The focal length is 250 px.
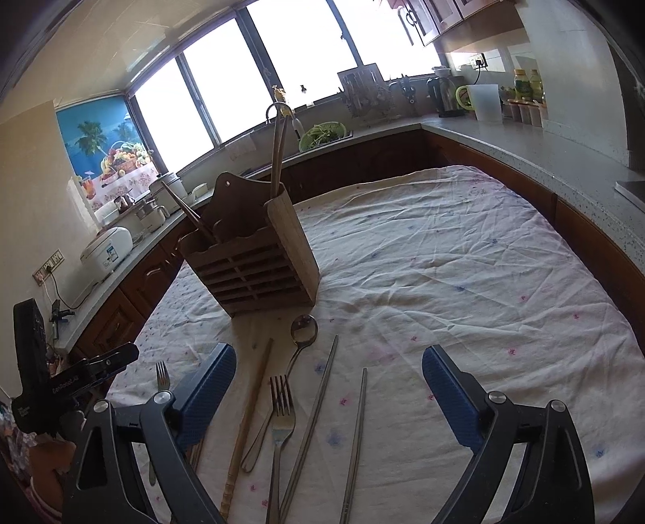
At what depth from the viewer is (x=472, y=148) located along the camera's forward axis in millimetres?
546

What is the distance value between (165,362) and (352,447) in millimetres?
322

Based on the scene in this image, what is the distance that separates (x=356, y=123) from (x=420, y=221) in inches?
52.80

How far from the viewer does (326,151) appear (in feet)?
3.67

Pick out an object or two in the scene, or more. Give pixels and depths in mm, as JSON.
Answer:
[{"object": "green colander", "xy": [323, 135], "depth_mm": 1298}, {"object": "slatted wooden utensil holder", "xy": [258, 258], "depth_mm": 276}, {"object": "spoon", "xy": [304, 329], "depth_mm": 263}, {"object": "wooden chopstick", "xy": [250, 411], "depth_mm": 213}, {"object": "kettle", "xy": [440, 95], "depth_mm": 895}]

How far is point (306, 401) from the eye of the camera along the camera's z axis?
0.21 m

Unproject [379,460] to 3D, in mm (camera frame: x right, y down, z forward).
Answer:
(38, 136, 144)

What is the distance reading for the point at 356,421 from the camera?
0.18 meters

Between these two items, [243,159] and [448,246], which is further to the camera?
[243,159]

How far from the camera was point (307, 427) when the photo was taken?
184 mm

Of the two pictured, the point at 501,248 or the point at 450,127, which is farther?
the point at 450,127

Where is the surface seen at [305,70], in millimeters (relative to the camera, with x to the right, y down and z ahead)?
(-167, -1529, 1364)

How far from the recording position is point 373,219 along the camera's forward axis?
17.04 inches

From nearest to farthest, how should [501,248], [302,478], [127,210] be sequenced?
[302,478] < [501,248] < [127,210]

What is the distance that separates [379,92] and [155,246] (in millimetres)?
1554

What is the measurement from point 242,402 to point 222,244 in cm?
17.7

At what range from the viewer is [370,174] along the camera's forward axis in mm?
1174

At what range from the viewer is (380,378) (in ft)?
0.66
